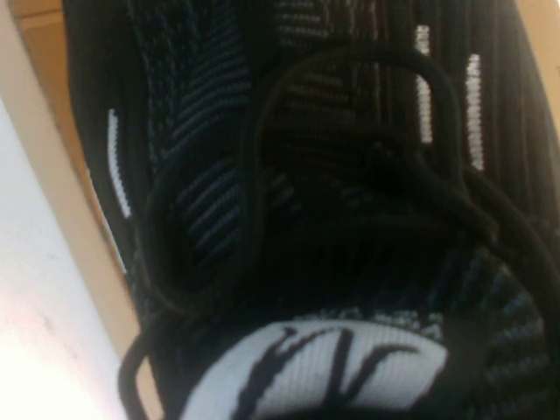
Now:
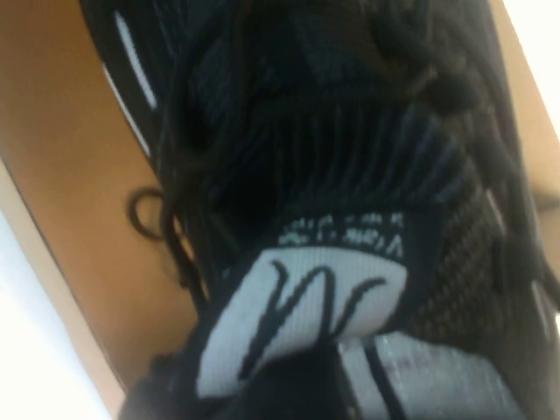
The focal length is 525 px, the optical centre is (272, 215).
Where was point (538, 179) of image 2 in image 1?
out of view
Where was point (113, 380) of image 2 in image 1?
out of view
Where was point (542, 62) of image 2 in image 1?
out of view
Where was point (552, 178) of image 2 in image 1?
out of view
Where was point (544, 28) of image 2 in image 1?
out of view
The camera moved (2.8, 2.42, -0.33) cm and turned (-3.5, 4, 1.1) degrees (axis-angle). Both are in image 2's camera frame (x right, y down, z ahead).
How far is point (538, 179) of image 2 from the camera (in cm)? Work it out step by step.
Same point in image 1: out of view, so can't triangulate
Estimated depth ≈ 47.6 cm
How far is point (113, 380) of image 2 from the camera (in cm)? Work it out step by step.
Same point in image 1: out of view, so can't triangulate
Estimated depth ≈ 30.0 cm
